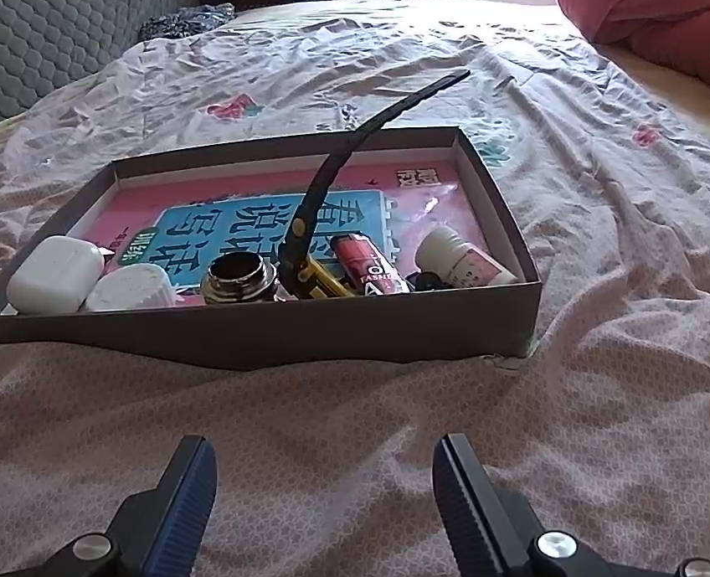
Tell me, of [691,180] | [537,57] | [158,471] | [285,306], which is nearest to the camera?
[158,471]

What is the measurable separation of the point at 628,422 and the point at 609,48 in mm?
1037

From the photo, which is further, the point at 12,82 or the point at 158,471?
the point at 12,82

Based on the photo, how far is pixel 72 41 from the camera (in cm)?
99.6

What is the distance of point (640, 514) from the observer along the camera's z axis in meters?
0.15

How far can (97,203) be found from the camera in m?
0.38

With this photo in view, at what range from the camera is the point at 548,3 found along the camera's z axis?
249.7 centimetres

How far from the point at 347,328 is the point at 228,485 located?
0.273 feet

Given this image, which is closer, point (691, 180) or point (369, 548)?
point (369, 548)

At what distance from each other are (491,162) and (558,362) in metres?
0.25

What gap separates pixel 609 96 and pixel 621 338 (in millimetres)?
529

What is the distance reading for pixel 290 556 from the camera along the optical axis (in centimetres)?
15.3

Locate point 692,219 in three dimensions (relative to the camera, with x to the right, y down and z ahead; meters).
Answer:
(0.256, -0.055, 0.326)

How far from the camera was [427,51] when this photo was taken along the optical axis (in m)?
0.76

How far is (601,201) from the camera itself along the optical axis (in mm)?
365

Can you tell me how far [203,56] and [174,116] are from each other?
0.31m

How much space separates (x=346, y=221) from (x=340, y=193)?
0.05m

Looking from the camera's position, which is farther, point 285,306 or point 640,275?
point 640,275

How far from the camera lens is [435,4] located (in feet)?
4.66

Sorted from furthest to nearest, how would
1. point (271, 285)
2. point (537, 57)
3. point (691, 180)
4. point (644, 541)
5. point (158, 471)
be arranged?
point (537, 57)
point (691, 180)
point (271, 285)
point (158, 471)
point (644, 541)

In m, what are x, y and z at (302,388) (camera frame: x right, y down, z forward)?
(-0.023, 0.045, 0.224)

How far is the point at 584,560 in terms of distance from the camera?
68mm

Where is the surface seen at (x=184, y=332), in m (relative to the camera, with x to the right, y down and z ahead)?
(-0.078, 0.020, 0.225)
